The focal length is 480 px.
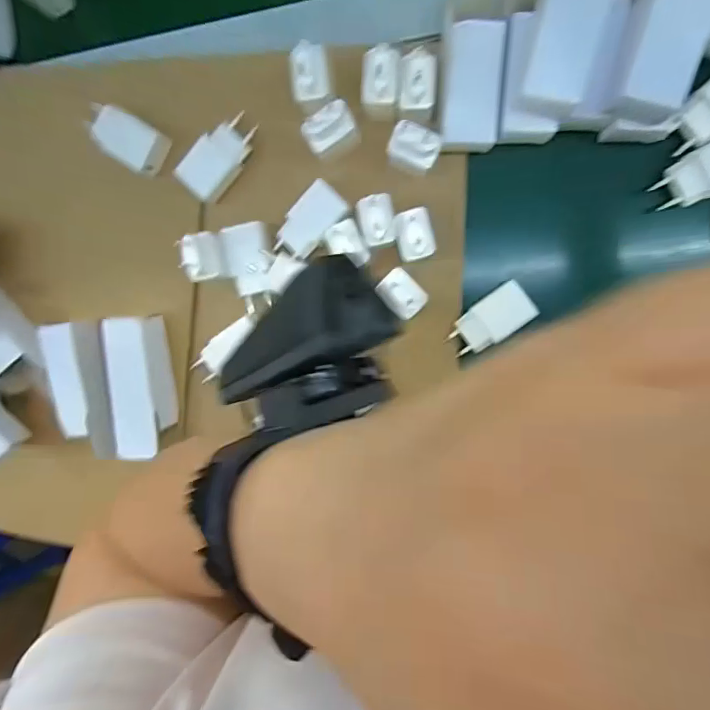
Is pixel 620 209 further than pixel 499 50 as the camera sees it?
Yes

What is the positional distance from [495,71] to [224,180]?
0.244 metres

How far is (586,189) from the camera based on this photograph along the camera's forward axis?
43.1 centimetres

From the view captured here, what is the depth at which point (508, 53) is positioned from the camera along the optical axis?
1.266 feet

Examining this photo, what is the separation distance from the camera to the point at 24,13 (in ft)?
1.548

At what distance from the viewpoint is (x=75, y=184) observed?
1.856 ft

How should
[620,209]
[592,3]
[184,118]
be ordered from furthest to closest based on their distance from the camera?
[184,118] > [620,209] > [592,3]

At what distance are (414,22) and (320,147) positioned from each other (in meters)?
0.151

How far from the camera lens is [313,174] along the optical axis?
1.483 feet

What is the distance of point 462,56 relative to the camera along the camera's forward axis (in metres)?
0.385

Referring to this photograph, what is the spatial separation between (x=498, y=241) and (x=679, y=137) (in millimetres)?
160

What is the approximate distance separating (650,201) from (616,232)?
0.113 ft

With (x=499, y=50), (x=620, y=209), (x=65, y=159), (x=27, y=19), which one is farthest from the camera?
(x=65, y=159)

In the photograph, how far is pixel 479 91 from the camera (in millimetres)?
388

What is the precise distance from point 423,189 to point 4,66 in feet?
1.424

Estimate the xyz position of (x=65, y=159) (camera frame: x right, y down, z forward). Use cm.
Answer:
(-33.1, -22.4, 54.8)

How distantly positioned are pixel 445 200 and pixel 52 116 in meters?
0.440

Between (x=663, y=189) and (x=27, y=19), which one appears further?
(x=27, y=19)

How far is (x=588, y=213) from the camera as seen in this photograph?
43.6 centimetres

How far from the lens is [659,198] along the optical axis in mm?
411

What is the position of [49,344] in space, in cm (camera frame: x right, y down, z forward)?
(-28.0, -1.0, 43.6)

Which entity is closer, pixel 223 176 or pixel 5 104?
pixel 223 176

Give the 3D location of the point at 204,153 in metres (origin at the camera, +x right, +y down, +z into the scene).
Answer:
(-0.134, -0.180, 0.428)
